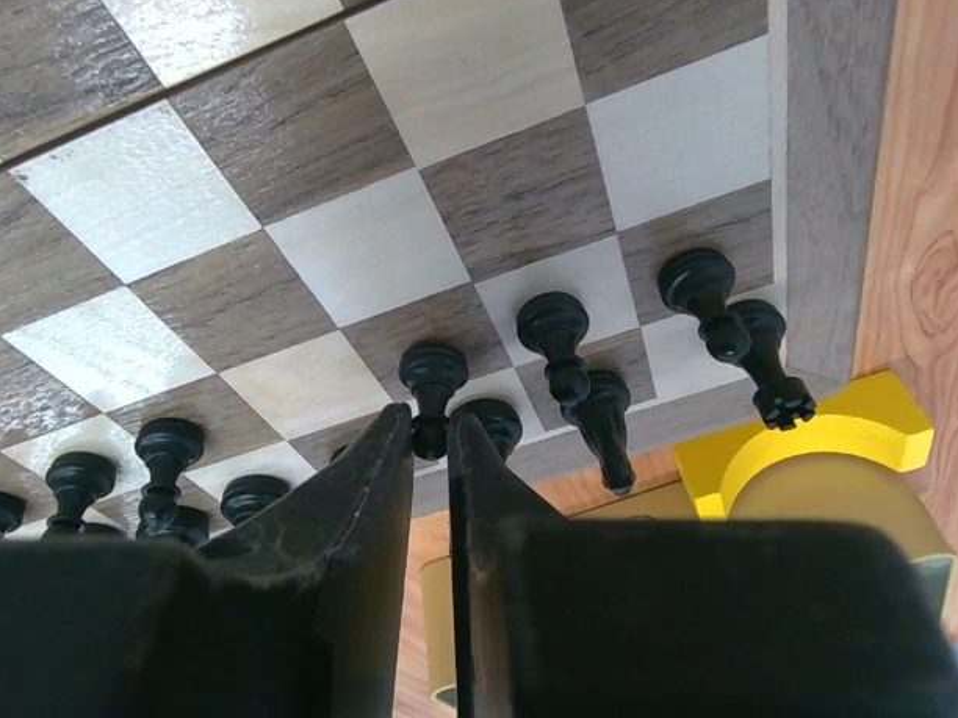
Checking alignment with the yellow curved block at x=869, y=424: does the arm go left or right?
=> right
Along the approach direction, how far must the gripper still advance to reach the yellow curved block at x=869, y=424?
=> about 3.5cm
